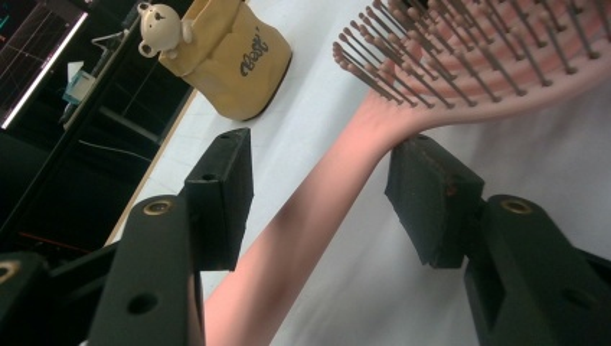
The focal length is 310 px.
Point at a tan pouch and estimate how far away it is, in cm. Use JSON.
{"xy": [232, 62], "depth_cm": 22.6}
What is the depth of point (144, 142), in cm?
153.8
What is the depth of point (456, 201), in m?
0.076
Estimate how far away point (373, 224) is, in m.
0.135
